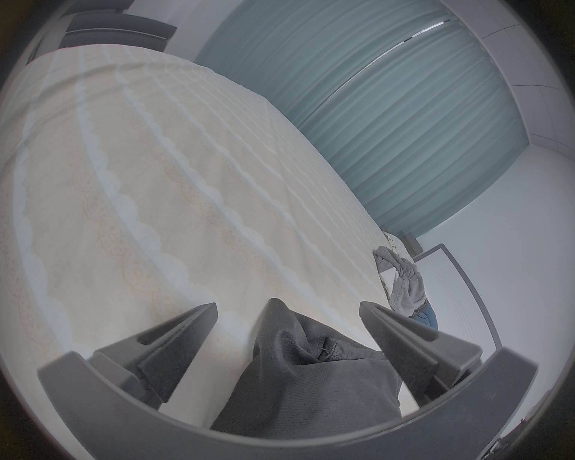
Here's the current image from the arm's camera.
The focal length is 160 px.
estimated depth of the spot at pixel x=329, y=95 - 41.2 inches
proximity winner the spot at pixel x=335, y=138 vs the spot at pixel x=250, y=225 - the spot at pixel x=250, y=225
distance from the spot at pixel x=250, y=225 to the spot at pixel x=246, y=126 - 11.2 inches
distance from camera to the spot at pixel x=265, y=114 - 21.3 inches
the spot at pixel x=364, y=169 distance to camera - 50.3 inches
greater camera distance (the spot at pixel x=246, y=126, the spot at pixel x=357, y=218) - the spot at pixel x=357, y=218
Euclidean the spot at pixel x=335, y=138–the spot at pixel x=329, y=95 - 15.5 inches
